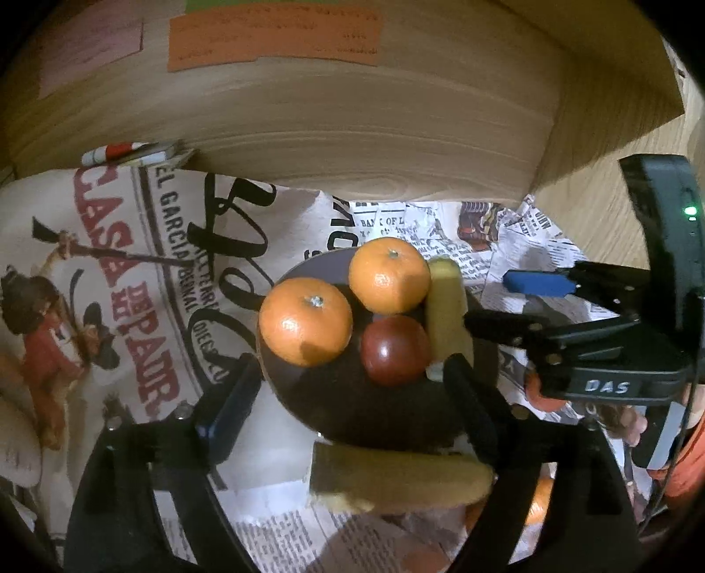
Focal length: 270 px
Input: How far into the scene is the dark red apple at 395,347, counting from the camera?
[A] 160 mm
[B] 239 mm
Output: [A]
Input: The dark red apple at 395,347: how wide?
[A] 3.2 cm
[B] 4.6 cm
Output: [B]
